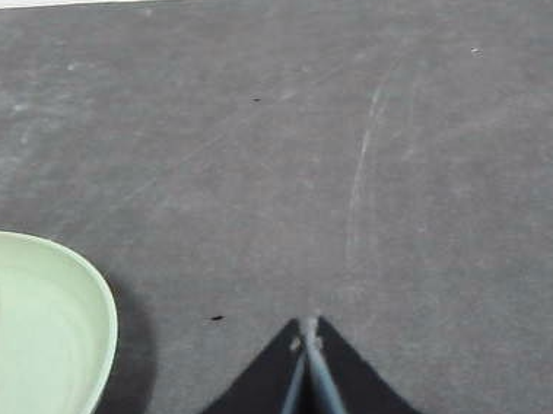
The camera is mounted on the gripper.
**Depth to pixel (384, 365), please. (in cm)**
27.8 centimeters

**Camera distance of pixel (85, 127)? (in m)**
0.492 meters

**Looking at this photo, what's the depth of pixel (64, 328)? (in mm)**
304 millimeters

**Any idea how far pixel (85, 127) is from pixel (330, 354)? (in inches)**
16.4 inches

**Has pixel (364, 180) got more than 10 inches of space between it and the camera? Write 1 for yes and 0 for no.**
1

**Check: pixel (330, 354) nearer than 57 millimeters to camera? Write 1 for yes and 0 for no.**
0

